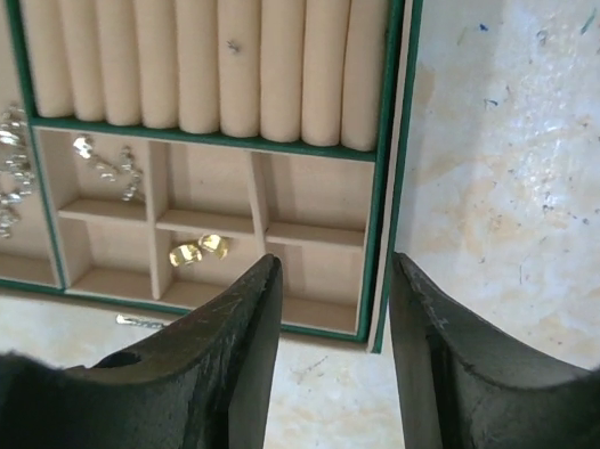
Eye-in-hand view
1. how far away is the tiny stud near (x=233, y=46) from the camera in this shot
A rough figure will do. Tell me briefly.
Around 18 cm.
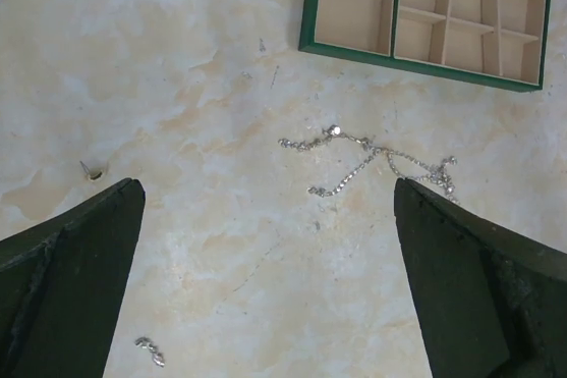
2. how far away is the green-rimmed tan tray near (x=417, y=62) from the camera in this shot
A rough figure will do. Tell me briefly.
Around 34 cm.
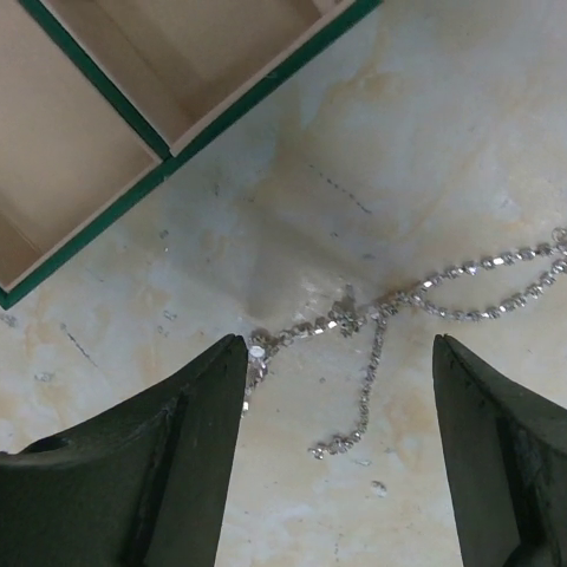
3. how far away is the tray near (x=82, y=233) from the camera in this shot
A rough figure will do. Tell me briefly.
Around 13 cm.
